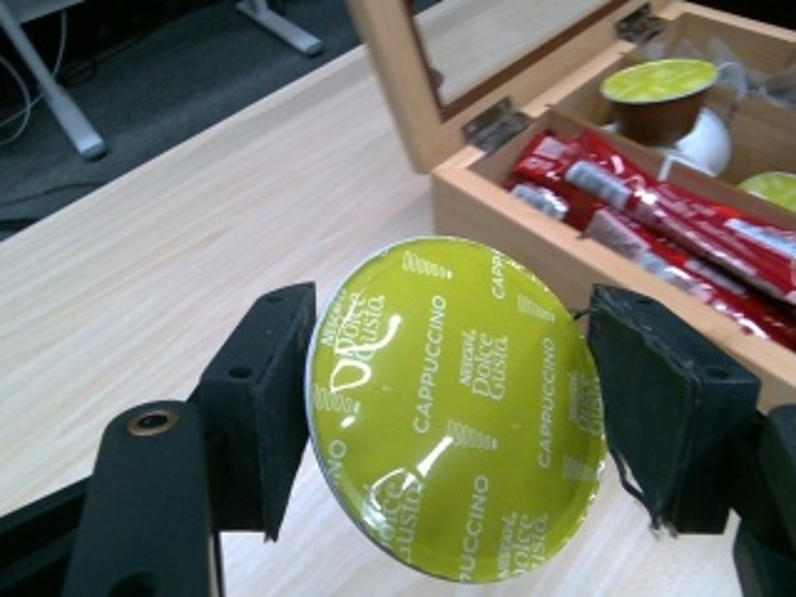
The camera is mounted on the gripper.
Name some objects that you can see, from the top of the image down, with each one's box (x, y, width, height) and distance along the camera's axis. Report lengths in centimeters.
- red stick packet: [512, 129, 70, 63]; 27.7 cm
- red stick packet: [505, 174, 94, 55]; 26.8 cm

